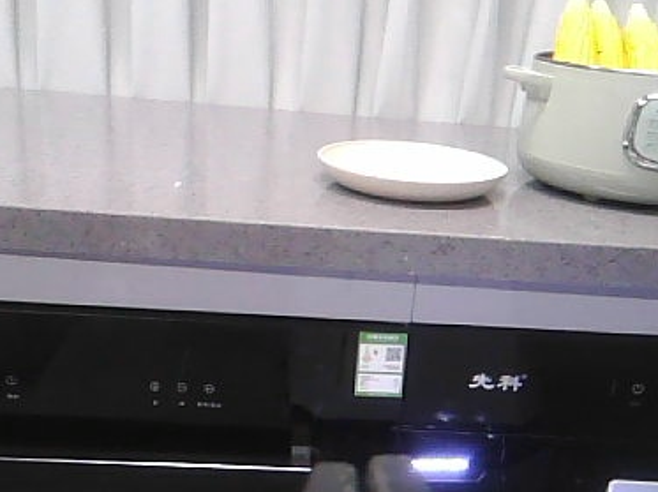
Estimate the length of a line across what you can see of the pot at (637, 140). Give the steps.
True size ≈ 12.4 cm
Opposite edges: (633, 201), (643, 71)
Apparent size = √((643 - 633)² + (201 - 71)²) = 130 px
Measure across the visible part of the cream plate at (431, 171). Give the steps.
True size ≈ 17.8 cm
Opposite edges: (324, 166), (504, 175)
Apparent size = √((504 - 324)² + (175 - 166)²) = 180 px
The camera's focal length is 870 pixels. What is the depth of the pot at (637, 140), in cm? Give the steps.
Distance from the camera = focal length × true size / apparent size = 870 × 12.4 / 130 = 83.0 cm
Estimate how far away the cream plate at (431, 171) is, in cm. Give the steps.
Distance from the camera = focal length × true size / apparent size = 870 × 17.8 / 180 = 86.0 cm
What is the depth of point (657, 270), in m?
0.775
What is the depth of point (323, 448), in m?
0.836
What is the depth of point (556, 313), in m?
0.796
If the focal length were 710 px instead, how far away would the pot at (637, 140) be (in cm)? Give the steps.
Distance from the camera = focal length × true size / apparent size = 710 × 12.4 / 130 = 67.7 cm
